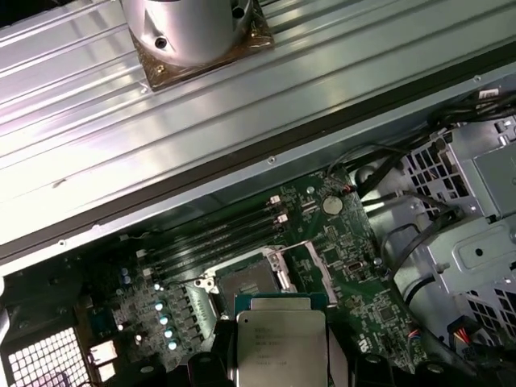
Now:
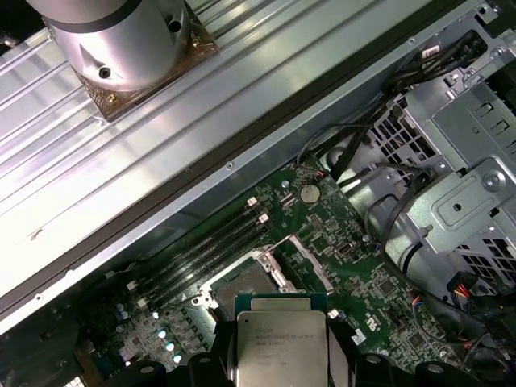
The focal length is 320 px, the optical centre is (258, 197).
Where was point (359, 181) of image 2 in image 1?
[383, 204]
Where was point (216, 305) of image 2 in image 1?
[217, 291]
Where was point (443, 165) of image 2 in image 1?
[473, 208]
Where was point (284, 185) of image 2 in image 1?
[309, 191]
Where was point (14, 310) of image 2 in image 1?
[36, 250]
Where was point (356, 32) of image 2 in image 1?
[413, 58]
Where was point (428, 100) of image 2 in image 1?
[474, 140]
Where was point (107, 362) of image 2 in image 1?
[101, 320]
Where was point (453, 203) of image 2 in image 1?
[476, 247]
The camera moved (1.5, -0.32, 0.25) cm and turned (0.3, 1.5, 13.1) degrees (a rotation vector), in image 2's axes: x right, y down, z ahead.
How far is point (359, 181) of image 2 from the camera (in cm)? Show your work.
Same point in image 1: (383, 204)
Lens distortion: small
With the camera's turn undone = (383, 204) rotated by (-0.3, -1.5, -13.1) degrees = (372, 178)
Parallax in x = 372 - 359 = 13 px
Pixels from centre = 372 - 258 = 114 px
Depth = (focal length · move right - pixels from centre · move ahead) / parallax = (320 · 1.5 - 114 · 0.25) / 13 = (480 - 28.5) / 13 = 451.5 / 13 = 34.7 cm
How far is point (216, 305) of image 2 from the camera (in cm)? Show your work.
Same point in image 1: (217, 291)
Lens distortion: small
With the camera's turn undone = (217, 291) rotated by (-0.3, -1.5, -13.1) degrees = (231, 301)
Parallax in x = 231 - 216 = 15 px
Pixels from centre = 231 - 258 = -27 px
Depth = (focal length · move right - pixels from centre · move ahead) / parallax = (320 · 1.5 - (-27) · 0.25) / 15 = (480 - (-6.75)) / 15 = 486.75 / 15 = 32.5 cm
